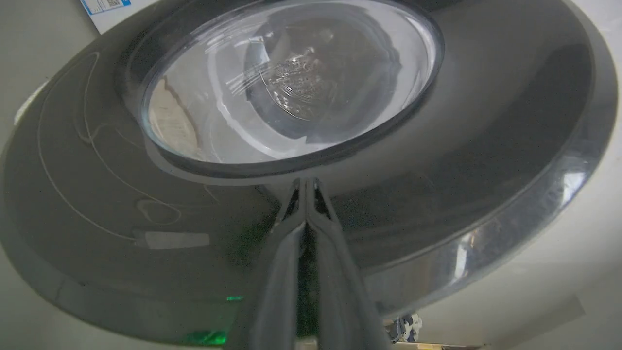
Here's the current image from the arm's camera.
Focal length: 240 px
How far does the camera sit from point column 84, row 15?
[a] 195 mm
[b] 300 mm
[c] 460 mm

[c]

